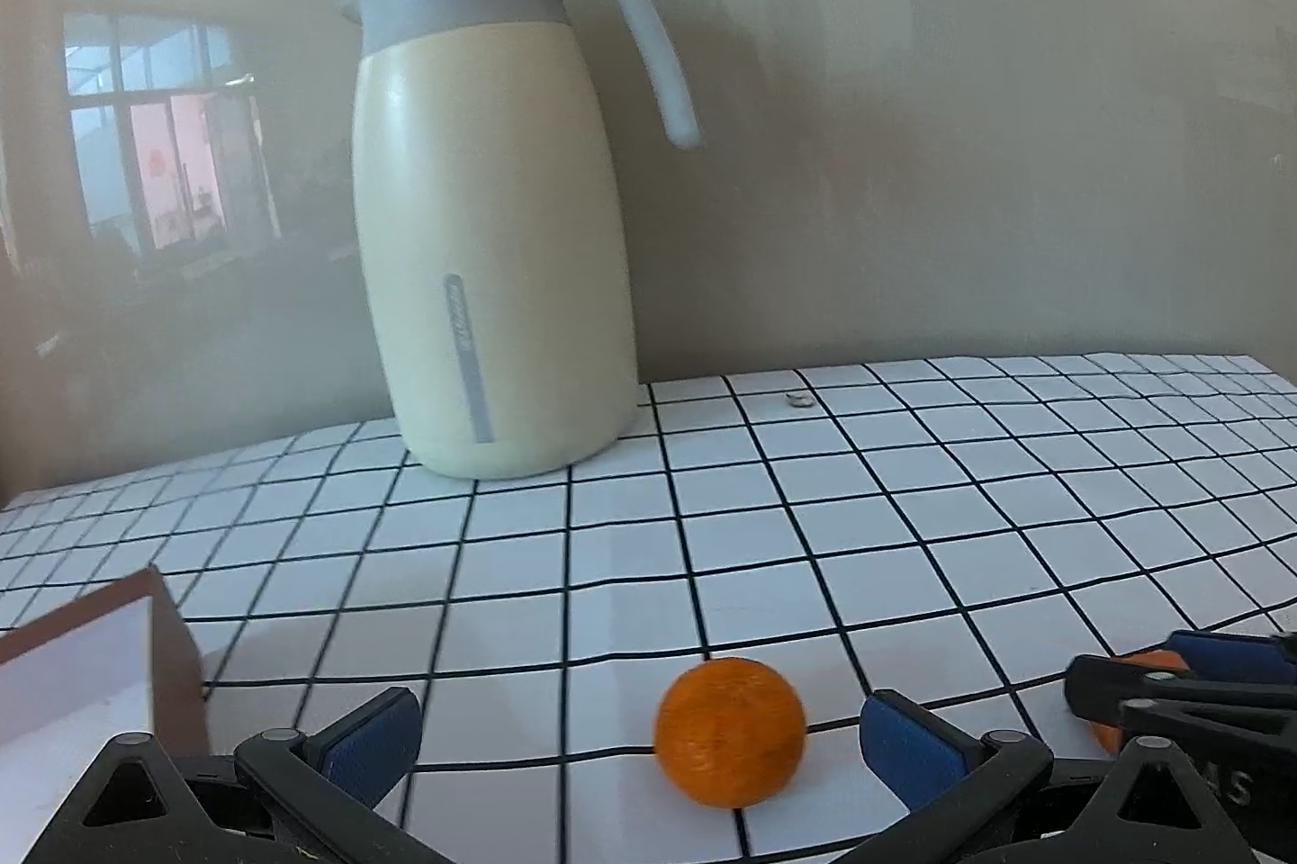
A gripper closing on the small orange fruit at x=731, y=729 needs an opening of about 37 mm.
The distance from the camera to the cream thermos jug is 248 mm.
